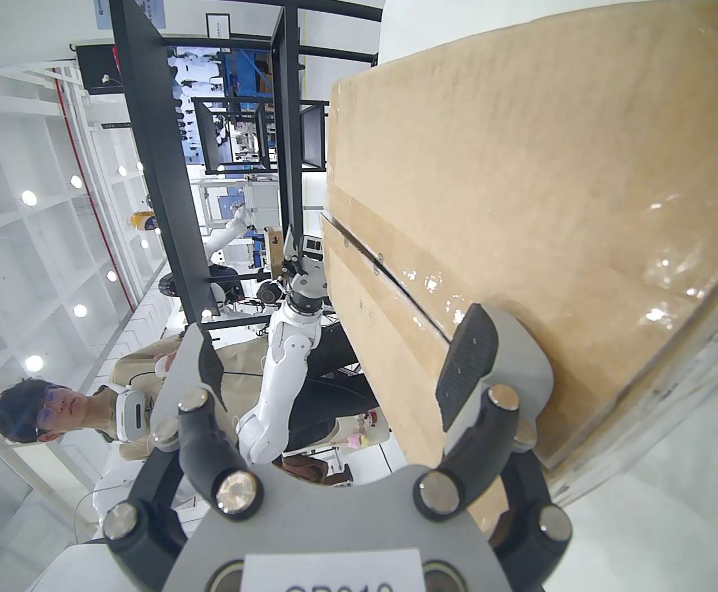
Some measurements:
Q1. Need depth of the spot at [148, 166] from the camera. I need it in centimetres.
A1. 55.3 centimetres or so.

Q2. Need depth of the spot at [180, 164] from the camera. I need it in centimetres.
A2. 73.7 centimetres or so.

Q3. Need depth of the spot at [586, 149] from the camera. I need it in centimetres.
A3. 6.5 centimetres or so.

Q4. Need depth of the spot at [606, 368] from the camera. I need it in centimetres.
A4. 6.9 centimetres or so.

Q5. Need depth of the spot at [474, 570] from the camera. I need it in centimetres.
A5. 4.6 centimetres or so.

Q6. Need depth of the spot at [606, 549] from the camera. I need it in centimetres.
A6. 21.3 centimetres or so.

